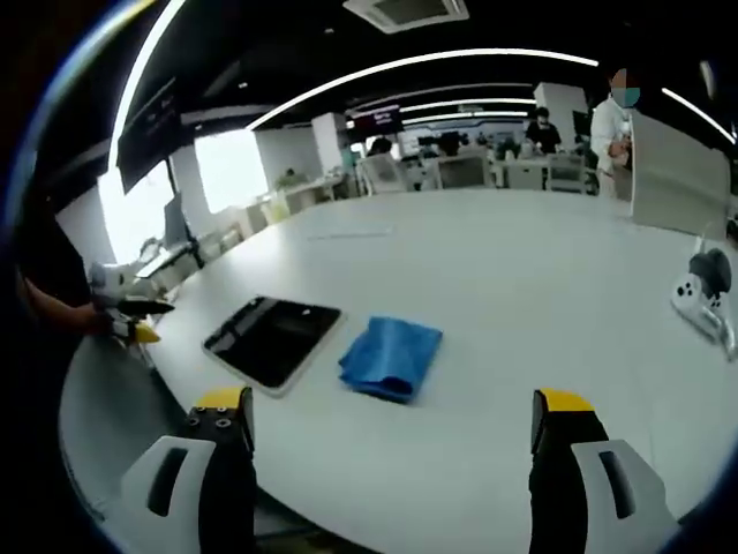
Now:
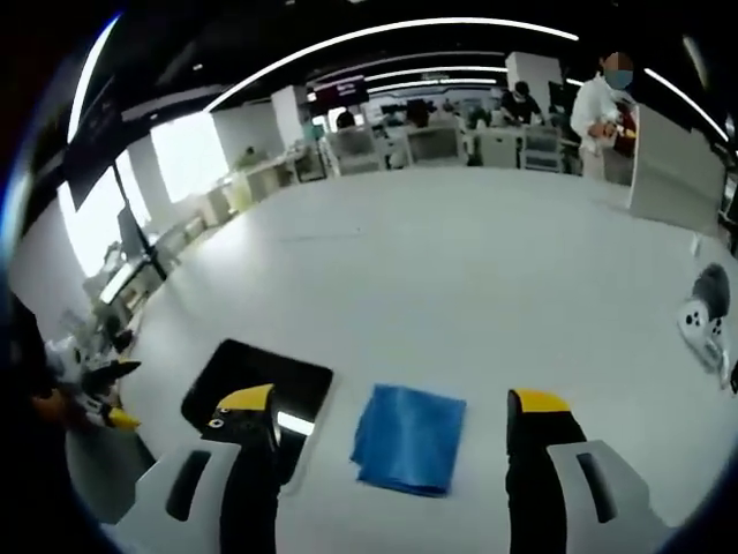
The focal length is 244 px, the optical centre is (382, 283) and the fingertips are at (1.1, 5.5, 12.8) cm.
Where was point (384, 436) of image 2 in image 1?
[370, 351]
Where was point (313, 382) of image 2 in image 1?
[322, 316]
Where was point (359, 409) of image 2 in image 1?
[355, 334]
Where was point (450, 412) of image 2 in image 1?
[427, 336]
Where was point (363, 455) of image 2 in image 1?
[349, 361]
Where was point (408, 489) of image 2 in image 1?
[382, 392]
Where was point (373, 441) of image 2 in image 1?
[359, 353]
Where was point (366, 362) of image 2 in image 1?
[368, 308]
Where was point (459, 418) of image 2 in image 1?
[435, 341]
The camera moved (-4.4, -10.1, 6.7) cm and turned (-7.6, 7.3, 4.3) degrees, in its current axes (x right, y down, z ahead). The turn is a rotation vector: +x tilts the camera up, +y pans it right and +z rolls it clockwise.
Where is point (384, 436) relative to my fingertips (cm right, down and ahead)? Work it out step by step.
Same point in image 1: (370, 351)
Lens distortion: too large to triangulate
Depth: about 19.2 cm
Right of the camera: about 0.2 cm
Down from the camera: about 14.1 cm
From the fingertips = (right, down, depth) - fingertips = (0.2, 14.1, 19.2) - (1.1, 5.5, 12.8) = (-0.9, 8.6, 6.4) cm
Between the fingers? no
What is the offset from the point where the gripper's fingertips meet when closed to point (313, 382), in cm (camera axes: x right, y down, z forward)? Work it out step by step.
Same point in image 1: (322, 316)
Lens distortion: too large to triangulate
Depth: about 26.1 cm
Right of the camera: about -8.1 cm
Down from the camera: about 11.7 cm
From the fingertips = (right, down, depth) - fingertips = (-8.1, 11.7, 26.1) - (1.1, 5.5, 12.8) = (-9.2, 6.2, 13.3) cm
Between the fingers? no
